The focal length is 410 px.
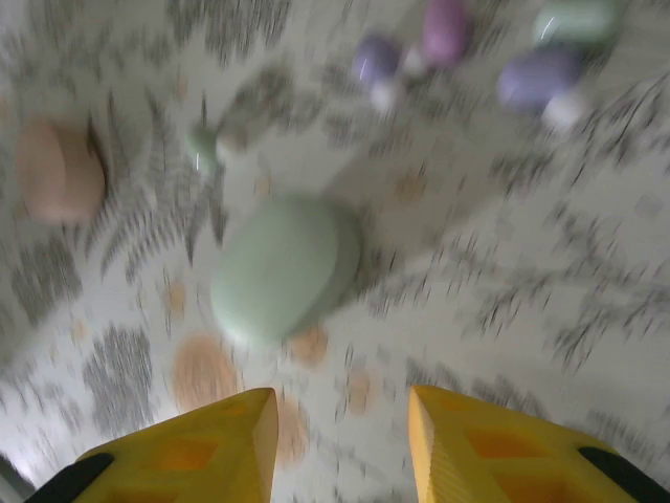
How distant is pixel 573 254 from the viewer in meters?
0.119

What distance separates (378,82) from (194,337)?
0.134 metres

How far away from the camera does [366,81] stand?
0.463ft

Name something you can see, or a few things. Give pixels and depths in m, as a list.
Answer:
- peach case (58, 168): 0.200 m
- closed mint case (277, 266): 0.134 m

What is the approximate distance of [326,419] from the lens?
6.02 inches

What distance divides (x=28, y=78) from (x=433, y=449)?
0.328 meters

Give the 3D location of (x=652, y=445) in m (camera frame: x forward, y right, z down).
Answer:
(0.108, 0.084, 0.052)

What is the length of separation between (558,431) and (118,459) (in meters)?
0.072

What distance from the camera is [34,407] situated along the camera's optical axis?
9.56 inches

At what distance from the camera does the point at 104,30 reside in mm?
230

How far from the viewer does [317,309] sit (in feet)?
0.447

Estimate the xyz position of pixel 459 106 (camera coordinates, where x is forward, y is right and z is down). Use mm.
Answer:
(136, 41, -48)

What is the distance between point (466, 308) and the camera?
132 mm

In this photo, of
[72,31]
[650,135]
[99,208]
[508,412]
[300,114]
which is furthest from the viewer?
[72,31]

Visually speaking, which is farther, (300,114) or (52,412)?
(52,412)

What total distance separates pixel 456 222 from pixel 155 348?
0.153 metres

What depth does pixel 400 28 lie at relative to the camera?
0.483ft

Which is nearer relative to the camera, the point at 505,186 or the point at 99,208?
the point at 505,186
